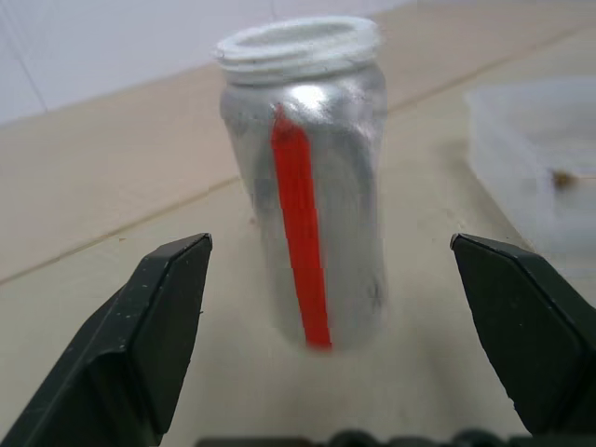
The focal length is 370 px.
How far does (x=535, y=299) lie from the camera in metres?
0.069

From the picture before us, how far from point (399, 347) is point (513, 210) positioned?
0.111 m

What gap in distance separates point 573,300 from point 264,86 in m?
0.076

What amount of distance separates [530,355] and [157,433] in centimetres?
7.2

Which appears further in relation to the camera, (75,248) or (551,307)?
(75,248)

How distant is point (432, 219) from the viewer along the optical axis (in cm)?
19.3

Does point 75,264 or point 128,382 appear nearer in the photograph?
point 128,382

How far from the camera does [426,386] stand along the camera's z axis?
0.118 metres

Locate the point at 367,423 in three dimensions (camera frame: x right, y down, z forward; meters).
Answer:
(0.021, 0.063, 0.116)

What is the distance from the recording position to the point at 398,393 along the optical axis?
0.391 ft

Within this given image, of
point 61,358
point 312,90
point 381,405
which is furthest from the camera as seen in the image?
point 381,405

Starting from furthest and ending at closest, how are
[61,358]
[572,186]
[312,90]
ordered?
[572,186] > [312,90] > [61,358]

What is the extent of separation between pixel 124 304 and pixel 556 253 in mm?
175

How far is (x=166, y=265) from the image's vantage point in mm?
74

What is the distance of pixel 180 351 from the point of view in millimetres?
74

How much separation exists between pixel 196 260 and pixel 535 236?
0.524 feet

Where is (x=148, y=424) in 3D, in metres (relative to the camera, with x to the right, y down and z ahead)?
(-0.028, 0.036, 0.066)

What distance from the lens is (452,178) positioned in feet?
0.719

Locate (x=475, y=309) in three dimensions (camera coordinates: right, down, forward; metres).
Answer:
(0.044, 0.021, 0.091)

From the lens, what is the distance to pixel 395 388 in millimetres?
120

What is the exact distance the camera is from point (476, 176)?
217 millimetres

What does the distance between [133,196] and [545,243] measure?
0.260 m

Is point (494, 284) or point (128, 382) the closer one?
point (128, 382)
